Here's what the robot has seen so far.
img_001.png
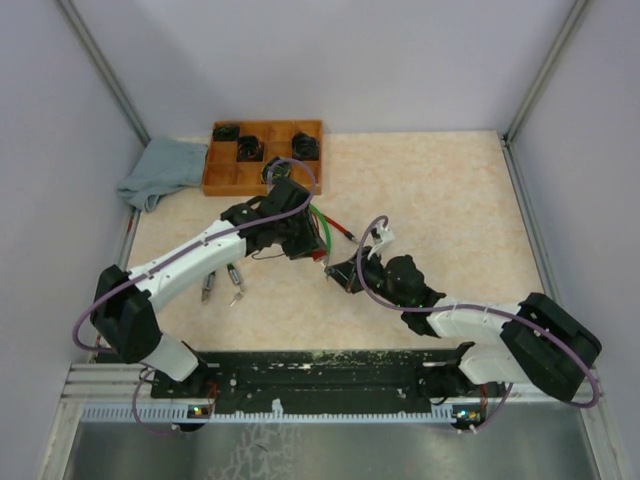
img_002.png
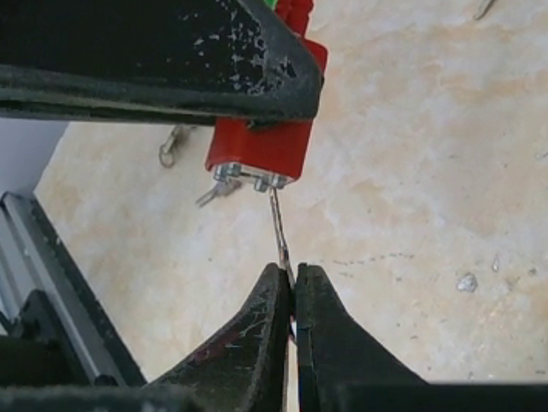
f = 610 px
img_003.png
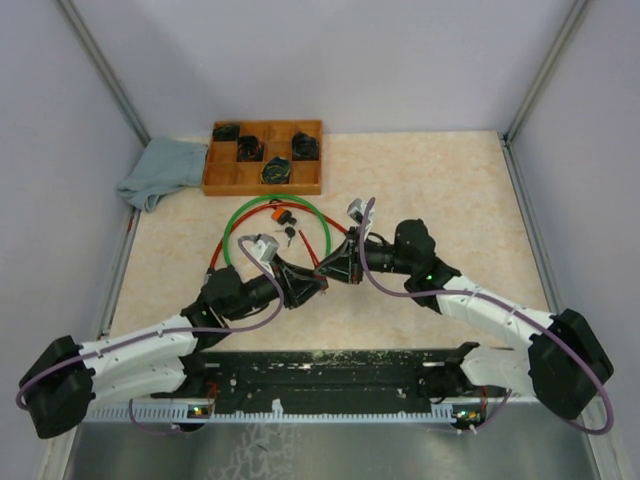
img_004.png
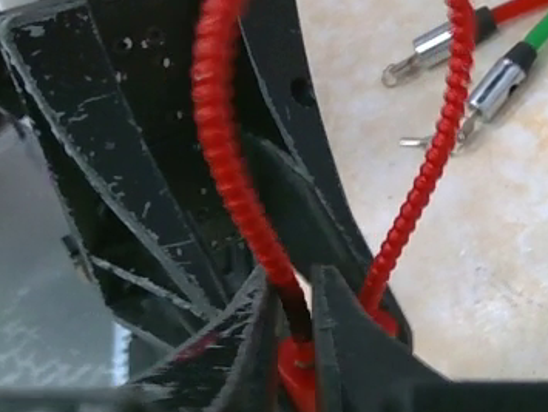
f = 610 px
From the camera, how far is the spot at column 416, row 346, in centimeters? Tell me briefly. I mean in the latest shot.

35.6 centimetres.

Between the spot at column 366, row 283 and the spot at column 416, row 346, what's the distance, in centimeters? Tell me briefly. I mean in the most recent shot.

About 22.0 centimetres.

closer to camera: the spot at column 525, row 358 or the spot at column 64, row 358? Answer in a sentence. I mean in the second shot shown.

The spot at column 525, row 358 is closer.

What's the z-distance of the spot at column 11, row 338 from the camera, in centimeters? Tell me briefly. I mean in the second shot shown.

46.6 centimetres from the camera.

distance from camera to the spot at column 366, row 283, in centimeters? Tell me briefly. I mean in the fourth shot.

15.5 centimetres.

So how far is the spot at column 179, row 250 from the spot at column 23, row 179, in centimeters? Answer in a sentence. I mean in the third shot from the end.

My estimate is 39.1 centimetres.

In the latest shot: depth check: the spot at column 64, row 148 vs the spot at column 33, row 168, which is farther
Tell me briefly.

The spot at column 33, row 168, I'd say.

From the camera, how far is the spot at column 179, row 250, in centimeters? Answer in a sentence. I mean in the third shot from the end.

It's roughly 42.3 centimetres from the lens.

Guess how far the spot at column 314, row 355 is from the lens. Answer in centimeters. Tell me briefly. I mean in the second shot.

Looks like 8.8 centimetres.

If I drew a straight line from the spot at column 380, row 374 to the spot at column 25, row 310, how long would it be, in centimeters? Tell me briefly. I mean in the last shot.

roughly 56.7 centimetres

